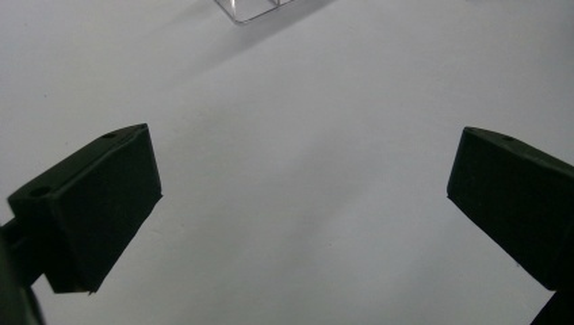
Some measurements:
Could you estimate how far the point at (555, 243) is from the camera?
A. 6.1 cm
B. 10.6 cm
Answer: A
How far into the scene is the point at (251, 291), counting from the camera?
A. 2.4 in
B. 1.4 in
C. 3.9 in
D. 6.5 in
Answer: D
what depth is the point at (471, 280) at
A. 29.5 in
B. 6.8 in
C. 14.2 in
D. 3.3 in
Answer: B
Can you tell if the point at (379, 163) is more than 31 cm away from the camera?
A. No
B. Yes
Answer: A
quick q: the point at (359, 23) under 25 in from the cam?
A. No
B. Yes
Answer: B
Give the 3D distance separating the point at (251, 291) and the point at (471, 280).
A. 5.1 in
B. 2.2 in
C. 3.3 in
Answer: A
